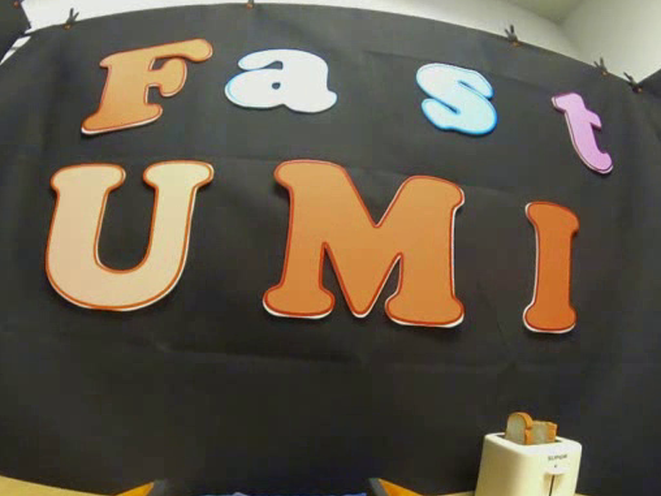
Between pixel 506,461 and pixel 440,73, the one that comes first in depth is pixel 506,461.
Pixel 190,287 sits 60.9 centimetres from the camera.
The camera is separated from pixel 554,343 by 75.0 centimetres.
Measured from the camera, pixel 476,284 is 73.0 centimetres away.
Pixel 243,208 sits 67.4 centimetres from the camera.
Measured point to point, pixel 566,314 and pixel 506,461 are 37.1 centimetres apart.
